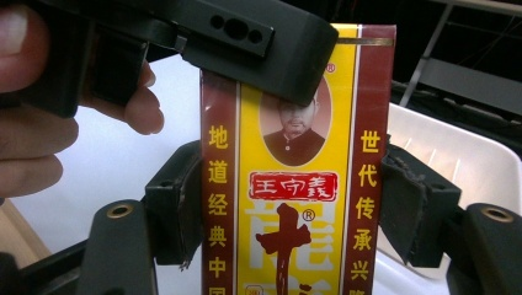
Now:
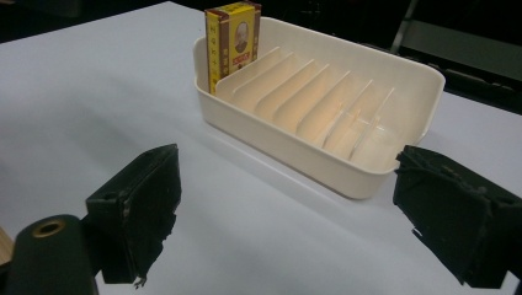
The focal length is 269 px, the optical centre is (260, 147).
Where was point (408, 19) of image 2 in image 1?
[426, 57]
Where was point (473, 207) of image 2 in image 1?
on the gripper
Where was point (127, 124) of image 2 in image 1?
hidden
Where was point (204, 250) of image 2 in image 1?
out of view
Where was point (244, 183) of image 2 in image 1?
hidden
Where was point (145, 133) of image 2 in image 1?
hidden
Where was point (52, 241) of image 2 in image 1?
on the gripper
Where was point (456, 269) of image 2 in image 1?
on the gripper
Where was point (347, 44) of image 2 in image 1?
[410, 114]
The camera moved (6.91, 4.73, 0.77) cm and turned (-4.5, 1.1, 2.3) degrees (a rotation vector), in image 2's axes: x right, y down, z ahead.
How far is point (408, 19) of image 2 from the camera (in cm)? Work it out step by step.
In image 1: (426, 57)
Lens distortion: small
With the camera's turn undone = (426, 57) rotated by (4.5, -1.1, -2.3) degrees = (420, 27)
Shift in x = 420 − 408 = 12 px
Pixels from centre = 420 − 260 = 160 px
Depth = (focal length × move right − pixels from centre × move ahead) ÷ shift = (269 × 6.91 − 160 × 0.77) ÷ 12 = (1858.79 − 123.2) ÷ 12 = 1735.59 ÷ 12 = 144.6 cm
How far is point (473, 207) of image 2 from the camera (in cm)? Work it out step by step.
In image 1: it moves with the camera, so can't triangulate
Depth by eye ≈ 6.2 cm
